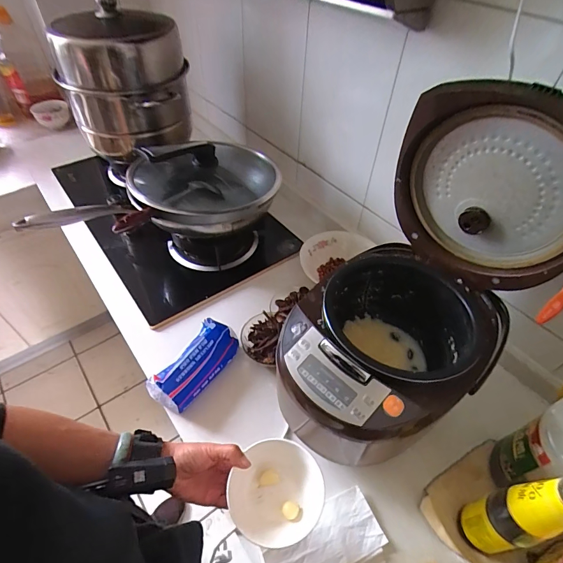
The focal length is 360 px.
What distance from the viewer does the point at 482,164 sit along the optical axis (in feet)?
1.606

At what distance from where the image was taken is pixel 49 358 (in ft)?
5.061

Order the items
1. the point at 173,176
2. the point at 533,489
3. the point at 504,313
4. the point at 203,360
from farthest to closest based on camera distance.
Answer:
the point at 173,176 → the point at 203,360 → the point at 504,313 → the point at 533,489

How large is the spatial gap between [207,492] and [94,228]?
0.686 meters

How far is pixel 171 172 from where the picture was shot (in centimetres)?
81.1

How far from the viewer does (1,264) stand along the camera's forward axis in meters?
1.196

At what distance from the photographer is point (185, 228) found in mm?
716

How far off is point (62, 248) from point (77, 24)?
0.677 meters

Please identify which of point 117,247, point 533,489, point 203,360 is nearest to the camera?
point 533,489

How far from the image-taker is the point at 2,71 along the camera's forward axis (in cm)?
129.9

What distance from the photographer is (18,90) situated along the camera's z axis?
1.306 metres

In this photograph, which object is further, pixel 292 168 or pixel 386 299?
pixel 292 168

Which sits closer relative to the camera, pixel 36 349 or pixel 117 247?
pixel 117 247

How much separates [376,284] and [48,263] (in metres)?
1.196

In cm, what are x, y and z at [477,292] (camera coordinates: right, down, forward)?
(31.3, 2.0, 58.1)

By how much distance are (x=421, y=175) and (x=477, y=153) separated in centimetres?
8.7

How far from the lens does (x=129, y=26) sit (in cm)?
88.6

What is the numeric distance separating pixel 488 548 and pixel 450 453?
0.138 meters

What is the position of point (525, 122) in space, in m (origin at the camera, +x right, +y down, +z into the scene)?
(0.276, -0.178, 0.423)

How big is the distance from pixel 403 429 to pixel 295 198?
728 mm

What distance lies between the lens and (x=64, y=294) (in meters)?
1.406

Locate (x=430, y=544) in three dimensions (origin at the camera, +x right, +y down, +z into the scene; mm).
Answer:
(213, 379, 503)
